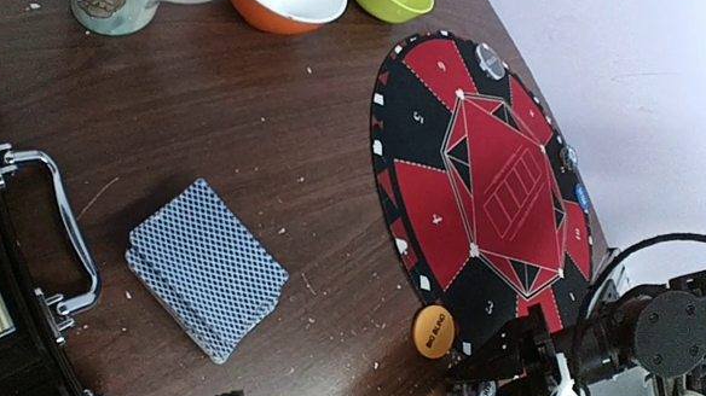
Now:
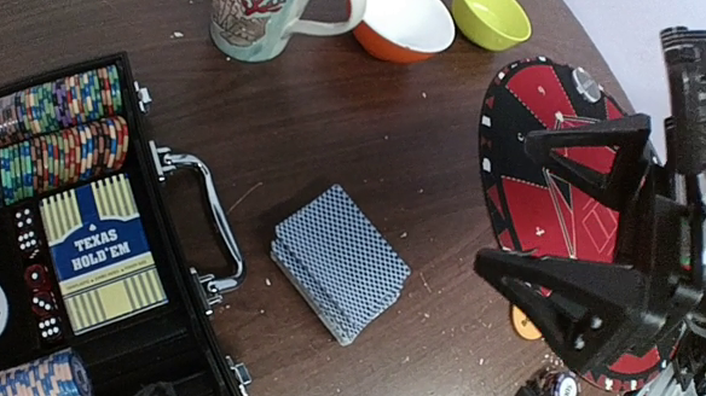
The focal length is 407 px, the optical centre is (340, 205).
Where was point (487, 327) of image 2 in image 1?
[381, 328]
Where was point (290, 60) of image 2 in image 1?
[158, 33]
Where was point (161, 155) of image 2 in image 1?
[1, 153]
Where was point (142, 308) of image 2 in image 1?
out of view
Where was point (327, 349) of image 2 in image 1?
[200, 367]
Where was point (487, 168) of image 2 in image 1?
[379, 151]
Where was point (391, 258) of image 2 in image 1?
[264, 263]
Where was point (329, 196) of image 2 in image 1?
[192, 192]
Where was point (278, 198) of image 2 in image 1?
[137, 195]
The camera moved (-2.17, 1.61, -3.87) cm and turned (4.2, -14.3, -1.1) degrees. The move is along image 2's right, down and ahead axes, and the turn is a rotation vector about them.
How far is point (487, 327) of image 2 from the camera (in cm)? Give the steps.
Match in image 1: (381, 328)
Lens distortion: too large to triangulate
Depth by eye ~ 33.6 cm
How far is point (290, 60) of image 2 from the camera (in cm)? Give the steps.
Match in image 1: (158, 33)
Lens distortion: too large to triangulate
Depth by eye ~ 36.3 cm
